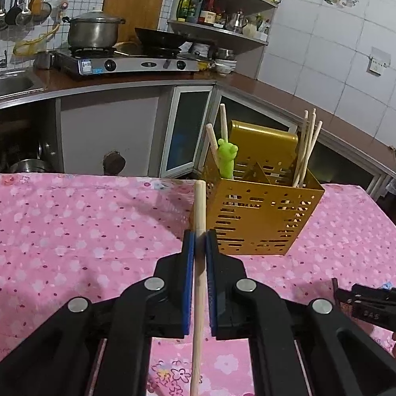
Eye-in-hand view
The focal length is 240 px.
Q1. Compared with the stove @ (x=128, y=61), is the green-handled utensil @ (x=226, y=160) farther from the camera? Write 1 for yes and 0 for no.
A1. 0

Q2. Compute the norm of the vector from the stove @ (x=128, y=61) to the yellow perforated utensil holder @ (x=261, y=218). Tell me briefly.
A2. 95.6 cm

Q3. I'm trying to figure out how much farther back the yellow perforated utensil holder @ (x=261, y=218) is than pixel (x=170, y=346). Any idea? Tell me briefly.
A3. 8.3 cm farther.

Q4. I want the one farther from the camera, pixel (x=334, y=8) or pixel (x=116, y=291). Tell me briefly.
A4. Pixel (x=334, y=8), I'd say.

